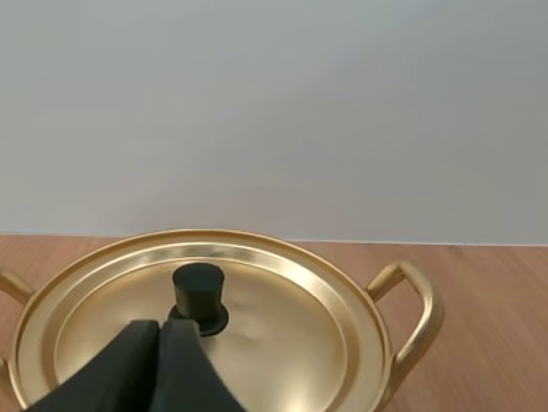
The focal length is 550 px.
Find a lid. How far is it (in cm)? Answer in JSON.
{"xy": [297, 342], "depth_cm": 24.3}
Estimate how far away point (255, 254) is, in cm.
30.6
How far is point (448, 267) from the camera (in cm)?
42.1
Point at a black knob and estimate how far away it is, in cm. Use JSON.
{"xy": [198, 282], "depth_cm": 23.6}
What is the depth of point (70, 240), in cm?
43.9
